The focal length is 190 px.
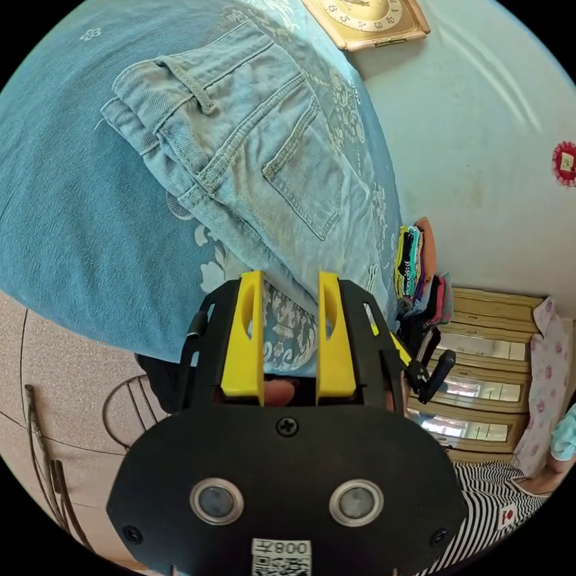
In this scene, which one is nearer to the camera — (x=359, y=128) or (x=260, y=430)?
(x=260, y=430)

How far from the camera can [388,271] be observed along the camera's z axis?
1.102m

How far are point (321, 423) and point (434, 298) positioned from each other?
2.105m

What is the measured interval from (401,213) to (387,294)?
807 mm

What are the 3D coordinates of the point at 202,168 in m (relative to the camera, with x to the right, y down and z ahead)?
(-0.092, -0.126, 0.172)

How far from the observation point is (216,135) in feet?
0.569

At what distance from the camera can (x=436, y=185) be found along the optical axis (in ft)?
3.340

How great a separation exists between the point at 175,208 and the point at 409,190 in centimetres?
157.0

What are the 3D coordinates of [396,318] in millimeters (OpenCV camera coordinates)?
(1043, 294, 1684)

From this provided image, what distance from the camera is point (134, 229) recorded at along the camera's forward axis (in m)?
0.157

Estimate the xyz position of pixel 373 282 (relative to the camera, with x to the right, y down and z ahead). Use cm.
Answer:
(38.4, -2.1, 81.7)

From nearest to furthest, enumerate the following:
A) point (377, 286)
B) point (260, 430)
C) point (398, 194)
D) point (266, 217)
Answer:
point (260, 430)
point (266, 217)
point (377, 286)
point (398, 194)

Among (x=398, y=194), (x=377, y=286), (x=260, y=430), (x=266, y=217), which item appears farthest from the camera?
(x=398, y=194)

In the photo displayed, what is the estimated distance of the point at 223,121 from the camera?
0.579 ft

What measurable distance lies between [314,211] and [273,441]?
407 millimetres

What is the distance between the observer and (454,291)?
1955 millimetres

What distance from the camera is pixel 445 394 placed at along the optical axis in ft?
5.238

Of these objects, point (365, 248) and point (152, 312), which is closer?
point (152, 312)

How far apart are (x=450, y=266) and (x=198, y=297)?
2375 mm

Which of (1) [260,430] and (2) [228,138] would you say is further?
(2) [228,138]

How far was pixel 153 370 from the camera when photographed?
1.679ft

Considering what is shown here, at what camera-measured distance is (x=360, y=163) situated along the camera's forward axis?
62.8 cm

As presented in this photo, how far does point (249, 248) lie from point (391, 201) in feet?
3.794
